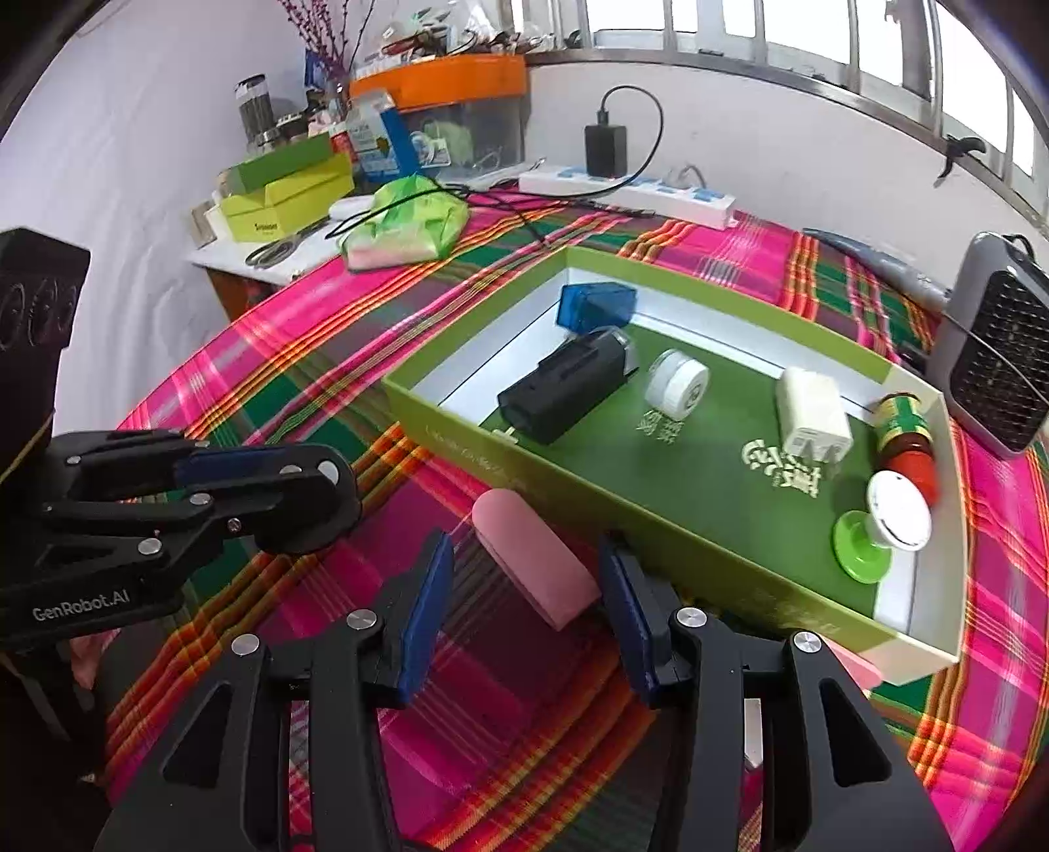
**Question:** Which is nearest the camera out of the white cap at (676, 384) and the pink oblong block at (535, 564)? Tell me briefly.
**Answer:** the pink oblong block

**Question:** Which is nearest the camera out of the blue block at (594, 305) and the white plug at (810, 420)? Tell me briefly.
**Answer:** the white plug

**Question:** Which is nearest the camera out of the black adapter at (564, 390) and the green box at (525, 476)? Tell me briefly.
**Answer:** the green box

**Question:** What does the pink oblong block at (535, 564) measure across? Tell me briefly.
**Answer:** 0.019 meters

